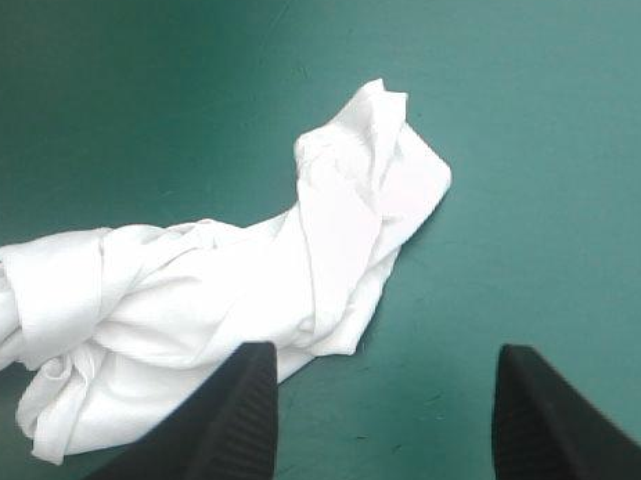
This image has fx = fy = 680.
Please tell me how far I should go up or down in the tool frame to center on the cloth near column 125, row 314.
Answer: Down 93 millimetres.
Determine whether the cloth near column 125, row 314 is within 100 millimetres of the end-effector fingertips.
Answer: No.
